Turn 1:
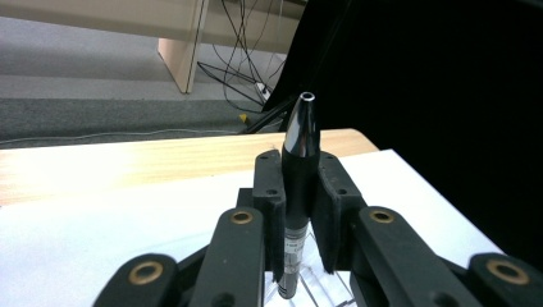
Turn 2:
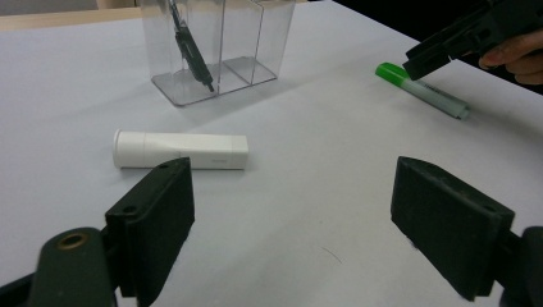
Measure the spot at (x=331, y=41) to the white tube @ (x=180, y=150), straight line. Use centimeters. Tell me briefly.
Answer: That's roughly 33.6 centimetres.
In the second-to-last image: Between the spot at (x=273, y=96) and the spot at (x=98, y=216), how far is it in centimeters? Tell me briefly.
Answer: They're about 129.1 centimetres apart.
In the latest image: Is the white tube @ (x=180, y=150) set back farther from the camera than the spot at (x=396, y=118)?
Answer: No
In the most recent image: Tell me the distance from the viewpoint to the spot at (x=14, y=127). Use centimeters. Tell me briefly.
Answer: 19.9 centimetres.
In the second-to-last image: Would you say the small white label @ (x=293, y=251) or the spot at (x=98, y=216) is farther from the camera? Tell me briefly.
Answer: The spot at (x=98, y=216), by depth.
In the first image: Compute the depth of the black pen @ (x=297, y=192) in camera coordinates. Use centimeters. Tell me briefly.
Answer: Looks like 9.5 centimetres.
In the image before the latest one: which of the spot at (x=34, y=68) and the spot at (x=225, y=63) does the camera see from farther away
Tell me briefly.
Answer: The spot at (x=225, y=63) is the more distant one.
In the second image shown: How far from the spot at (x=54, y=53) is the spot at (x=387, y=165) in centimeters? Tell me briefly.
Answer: Roughly 34.0 centimetres in a straight line.
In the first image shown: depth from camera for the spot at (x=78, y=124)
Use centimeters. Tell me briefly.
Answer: 127.5 centimetres.
